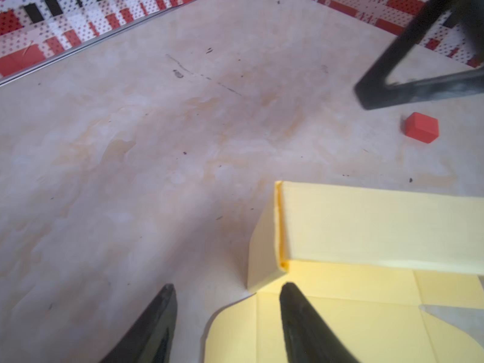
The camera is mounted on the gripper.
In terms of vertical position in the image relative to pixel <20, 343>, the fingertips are further up.
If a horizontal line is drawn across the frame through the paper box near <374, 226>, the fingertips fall below it.
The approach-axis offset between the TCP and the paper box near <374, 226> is 12 mm.
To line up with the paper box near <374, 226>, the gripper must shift right.
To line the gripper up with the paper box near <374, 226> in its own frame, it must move 28 mm up.
